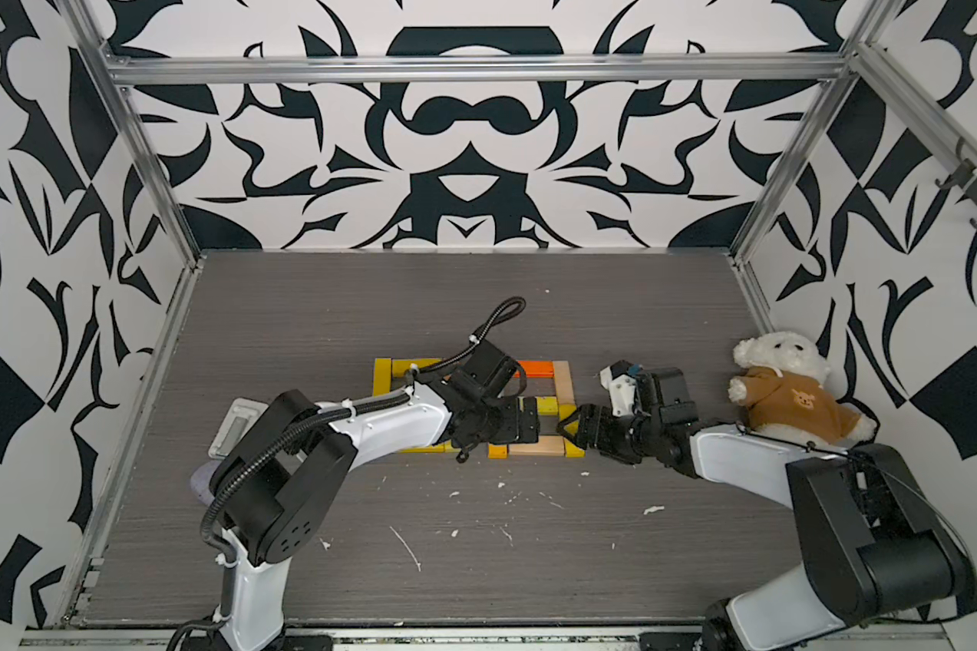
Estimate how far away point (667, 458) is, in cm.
71.0
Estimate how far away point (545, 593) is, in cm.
81.4
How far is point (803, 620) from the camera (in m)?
0.549
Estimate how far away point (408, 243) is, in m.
1.259
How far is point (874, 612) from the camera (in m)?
0.451
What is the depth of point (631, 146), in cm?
108.6
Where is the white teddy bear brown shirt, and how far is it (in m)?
(781, 381), 0.943 m
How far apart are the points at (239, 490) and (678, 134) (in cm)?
96.5
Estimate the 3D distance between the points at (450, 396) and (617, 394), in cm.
32.5
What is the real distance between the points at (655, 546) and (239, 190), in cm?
96.8
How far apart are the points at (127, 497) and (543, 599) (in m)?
0.657
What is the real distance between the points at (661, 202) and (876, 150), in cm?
36.5
